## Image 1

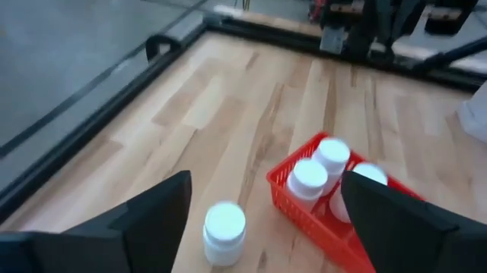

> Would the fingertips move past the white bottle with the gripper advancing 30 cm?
Yes
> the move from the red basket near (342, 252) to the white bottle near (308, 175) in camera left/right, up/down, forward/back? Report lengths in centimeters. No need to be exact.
left: 3; up: 7; forward: 2
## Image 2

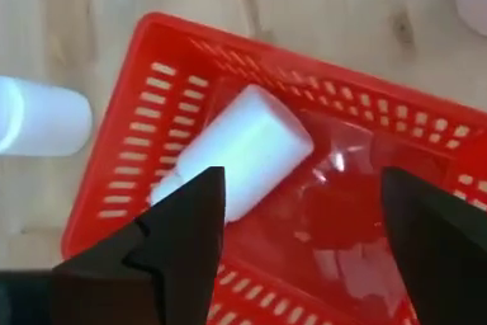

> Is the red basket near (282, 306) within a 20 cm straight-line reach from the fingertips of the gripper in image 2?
Yes
